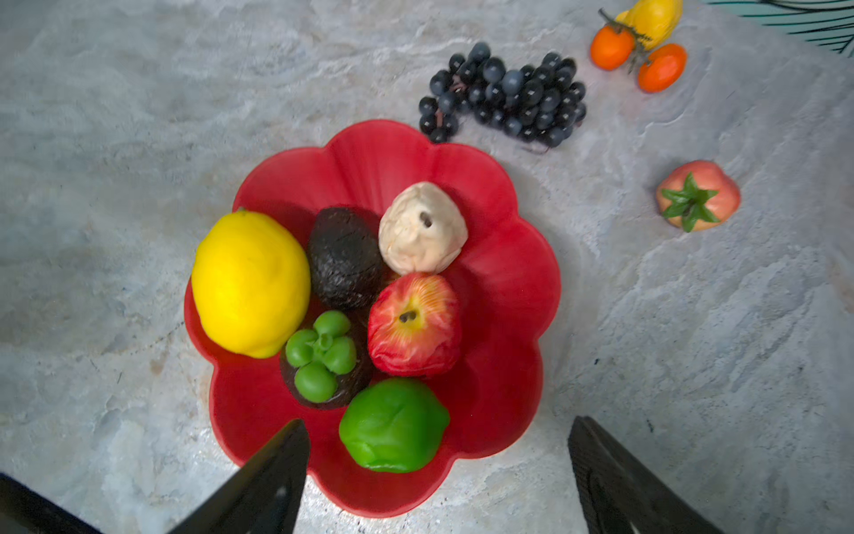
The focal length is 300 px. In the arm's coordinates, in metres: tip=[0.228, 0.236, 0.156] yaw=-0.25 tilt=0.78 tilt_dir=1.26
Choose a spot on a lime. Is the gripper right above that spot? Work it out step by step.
Lime: pixel (393, 425)
Where the gripper would land: (427, 404)
Gap right in the picture ≈ -0.019 m
Gap up in the picture ≈ -0.010 m
Picture right, in the arm's axes = (cos(yaw), sin(yaw)) = (cos(-0.25), sin(-0.25)) = (0.969, -0.247)
Picture up, in the arm's axes = (-sin(yaw), cos(yaw)) = (0.247, 0.969)
Move = gap right × picture right + gap up × picture up = -0.019 × (0.969, -0.247) + (-0.010) × (0.247, 0.969) = (-0.021, -0.005) m
New position = tip + move = (0.228, 0.236) + (-0.021, -0.005) = (0.207, 0.231) m
Length of the move = √((-0.021)² + (-0.005)²) = 0.022 m
Lined up (within 0.02 m)? 0.022 ≥ 0.02, so no
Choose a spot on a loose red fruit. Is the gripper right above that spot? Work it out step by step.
Loose red fruit: pixel (698, 194)
Where the gripper would land: (427, 404)
Gap right in the picture ≈ 0.227 m
Gap up in the picture ≈ 0.153 m
Picture right, in the arm's axes = (cos(yaw), sin(yaw)) = (cos(-0.25), sin(-0.25)) = (0.969, -0.247)
Picture up, in the arm's axes = (-sin(yaw), cos(yaw)) = (0.247, 0.969)
Move = gap right × picture right + gap up × picture up = 0.227 × (0.969, -0.247) + 0.153 × (0.247, 0.969) = (0.258, 0.092) m
New position = tip + move = (0.228, 0.236) + (0.258, 0.092) = (0.486, 0.328) m
Length of the move = √(0.258² + 0.092²) = 0.274 m
Lined up (within 0.02 m)? 0.274 ≥ 0.02, so no
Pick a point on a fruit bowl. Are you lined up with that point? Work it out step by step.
Fruit bowl: pixel (508, 277)
Where the gripper would land: (427, 404)
Gap right in the picture ≈ 0.066 m
Gap up in the picture ≈ 0.087 m
Picture right, in the arm's axes = (cos(yaw), sin(yaw)) = (cos(-0.25), sin(-0.25)) = (0.969, -0.247)
Picture up, in the arm's axes = (-sin(yaw), cos(yaw)) = (0.247, 0.969)
Move = gap right × picture right + gap up × picture up = 0.066 × (0.969, -0.247) + 0.087 × (0.247, 0.969) = (0.085, 0.068) m
New position = tip + move = (0.228, 0.236) + (0.085, 0.068) = (0.313, 0.304) m
Length of the move = √(0.085² + 0.068²) = 0.109 m
Lined up (within 0.02 m)? 0.109 ≥ 0.02, so no
